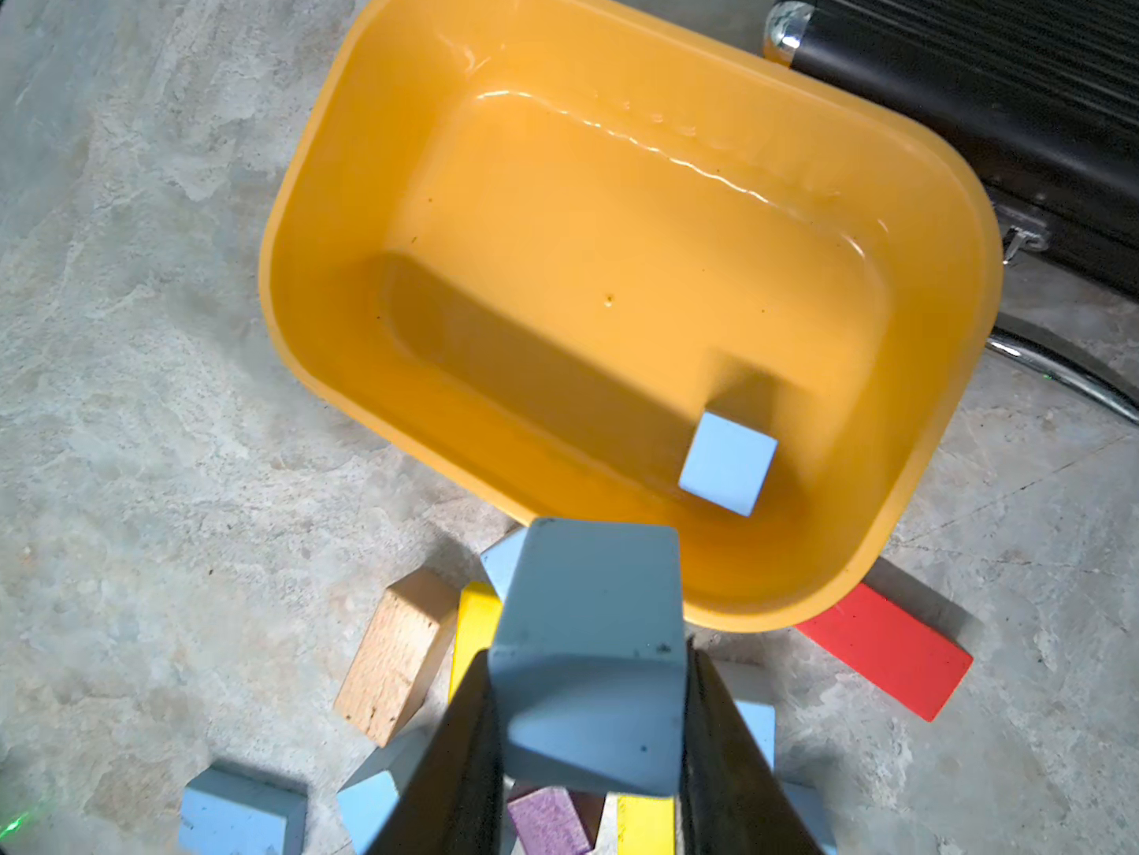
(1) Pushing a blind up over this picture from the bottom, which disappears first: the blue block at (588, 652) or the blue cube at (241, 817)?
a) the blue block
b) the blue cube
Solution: b)
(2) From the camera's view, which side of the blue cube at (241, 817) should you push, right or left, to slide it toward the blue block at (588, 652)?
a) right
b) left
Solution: b)
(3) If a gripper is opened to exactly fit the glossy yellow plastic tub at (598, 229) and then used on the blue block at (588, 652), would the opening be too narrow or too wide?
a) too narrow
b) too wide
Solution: b)
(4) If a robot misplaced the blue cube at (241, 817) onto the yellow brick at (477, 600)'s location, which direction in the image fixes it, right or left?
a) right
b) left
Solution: b)
